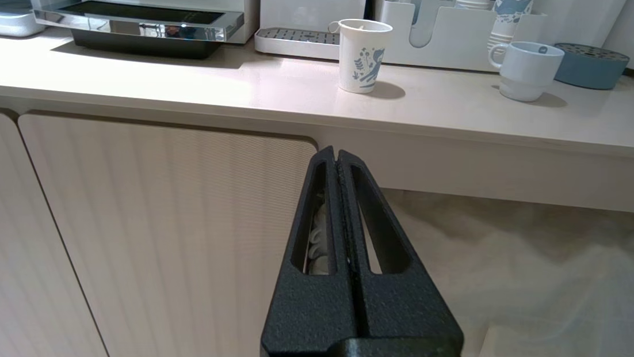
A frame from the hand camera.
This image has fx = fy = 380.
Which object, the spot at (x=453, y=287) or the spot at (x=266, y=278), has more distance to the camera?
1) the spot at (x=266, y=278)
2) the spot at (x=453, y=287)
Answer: 2
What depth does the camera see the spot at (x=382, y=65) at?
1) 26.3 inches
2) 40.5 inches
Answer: 1
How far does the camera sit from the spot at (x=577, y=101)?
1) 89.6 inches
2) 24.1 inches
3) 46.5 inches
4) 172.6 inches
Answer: 2
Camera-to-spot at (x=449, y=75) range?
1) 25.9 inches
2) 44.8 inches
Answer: 1
